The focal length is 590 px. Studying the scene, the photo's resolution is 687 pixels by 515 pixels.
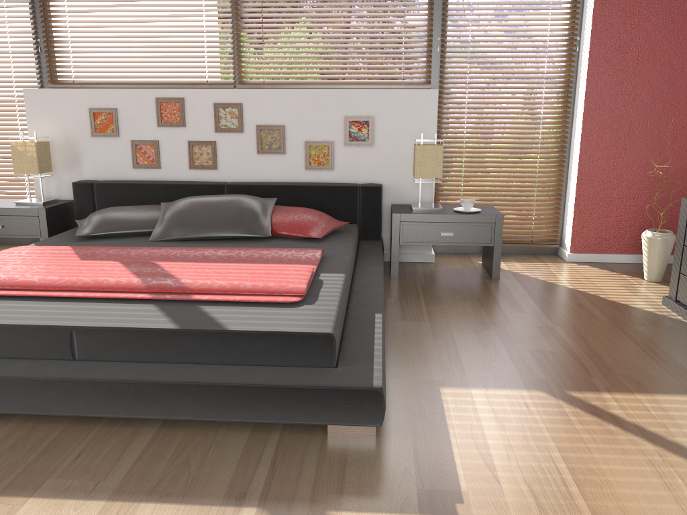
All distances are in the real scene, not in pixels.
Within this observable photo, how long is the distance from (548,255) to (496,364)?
86.8 inches

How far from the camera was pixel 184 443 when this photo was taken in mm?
1918

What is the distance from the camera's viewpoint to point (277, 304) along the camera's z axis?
2334 millimetres

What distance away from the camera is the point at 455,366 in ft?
8.25

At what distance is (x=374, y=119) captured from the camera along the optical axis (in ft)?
13.4

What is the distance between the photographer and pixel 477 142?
4.34 m

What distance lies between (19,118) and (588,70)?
4.15 metres

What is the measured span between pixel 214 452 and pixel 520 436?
100cm

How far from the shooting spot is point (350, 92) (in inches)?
159

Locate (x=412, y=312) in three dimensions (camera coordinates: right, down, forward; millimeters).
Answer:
(370, 294, 3201)

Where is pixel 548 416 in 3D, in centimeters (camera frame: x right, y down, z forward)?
(72, 56, 210)

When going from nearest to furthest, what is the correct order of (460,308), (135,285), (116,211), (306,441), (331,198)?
(306,441) → (135,285) → (460,308) → (116,211) → (331,198)

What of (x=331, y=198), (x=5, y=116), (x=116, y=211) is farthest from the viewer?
(x=5, y=116)

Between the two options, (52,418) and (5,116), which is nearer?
(52,418)

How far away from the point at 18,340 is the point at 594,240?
3692mm

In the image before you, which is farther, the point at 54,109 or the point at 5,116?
the point at 5,116

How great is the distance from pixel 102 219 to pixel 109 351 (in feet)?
5.56

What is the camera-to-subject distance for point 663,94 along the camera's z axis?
4.02 metres

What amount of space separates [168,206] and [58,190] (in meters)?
1.23

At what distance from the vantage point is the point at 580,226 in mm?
4262

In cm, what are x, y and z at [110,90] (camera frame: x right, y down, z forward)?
(-162, -117, 414)

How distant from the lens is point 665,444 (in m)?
1.93

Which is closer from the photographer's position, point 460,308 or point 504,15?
point 460,308
